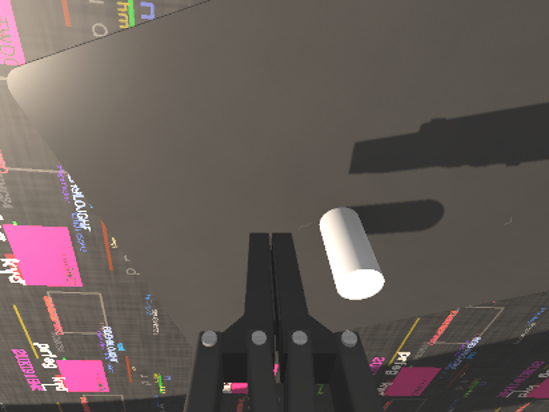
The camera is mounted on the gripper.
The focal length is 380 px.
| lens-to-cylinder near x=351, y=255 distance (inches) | 7.9 |
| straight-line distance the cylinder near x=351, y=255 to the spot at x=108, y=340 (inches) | 8.6 |
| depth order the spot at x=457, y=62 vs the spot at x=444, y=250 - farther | spot at x=444, y=250 |
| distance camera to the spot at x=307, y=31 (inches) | 6.5 |
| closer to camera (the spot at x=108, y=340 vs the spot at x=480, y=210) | spot at x=480, y=210 |
